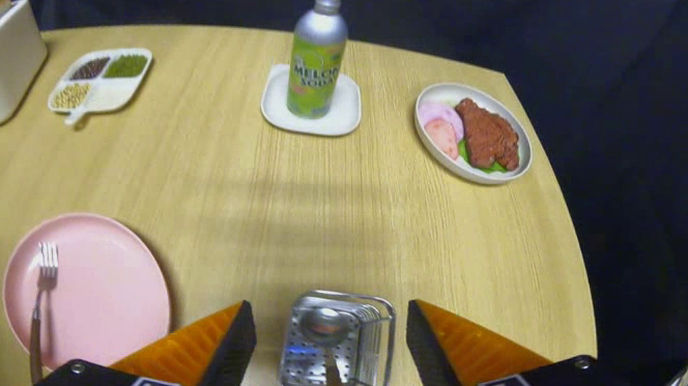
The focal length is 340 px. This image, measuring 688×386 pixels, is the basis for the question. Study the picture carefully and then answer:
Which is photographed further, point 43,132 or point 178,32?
point 178,32

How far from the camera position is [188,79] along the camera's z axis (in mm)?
441

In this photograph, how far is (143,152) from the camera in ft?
1.175

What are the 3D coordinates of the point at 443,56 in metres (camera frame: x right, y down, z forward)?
(0.217, -0.330, 0.648)

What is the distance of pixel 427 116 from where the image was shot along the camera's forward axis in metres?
0.457

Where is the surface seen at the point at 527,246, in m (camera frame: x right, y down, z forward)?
(0.240, 0.083, 0.393)

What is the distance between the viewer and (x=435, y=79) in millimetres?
554

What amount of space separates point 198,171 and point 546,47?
712 millimetres

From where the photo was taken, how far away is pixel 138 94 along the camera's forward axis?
40.4cm

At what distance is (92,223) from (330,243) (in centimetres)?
25.1

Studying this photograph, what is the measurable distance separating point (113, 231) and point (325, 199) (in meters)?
0.232

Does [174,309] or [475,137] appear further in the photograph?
[475,137]

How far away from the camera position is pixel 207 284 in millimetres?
297

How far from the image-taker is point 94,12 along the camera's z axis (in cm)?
52.1

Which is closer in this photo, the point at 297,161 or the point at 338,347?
the point at 338,347

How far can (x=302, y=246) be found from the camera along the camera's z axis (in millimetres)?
341

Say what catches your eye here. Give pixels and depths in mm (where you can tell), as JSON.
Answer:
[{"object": "square white coaster", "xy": [330, 124], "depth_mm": 435}, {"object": "slender metallic bottle", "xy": [317, 58], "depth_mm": 336}, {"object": "wire cutlery holder", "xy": [345, 352]}, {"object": "fork", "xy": [40, 304]}, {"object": "pale wood-grain table", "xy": [240, 201], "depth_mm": 355}]

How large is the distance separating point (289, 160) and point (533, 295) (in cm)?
35.5
